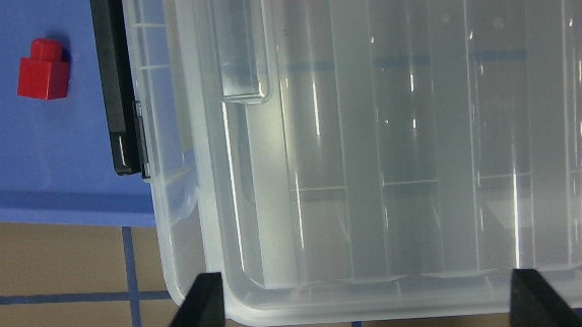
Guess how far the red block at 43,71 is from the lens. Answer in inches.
It's roughly 17.7 inches from the lens.

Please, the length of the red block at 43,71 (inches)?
It comes to about 2.4 inches.

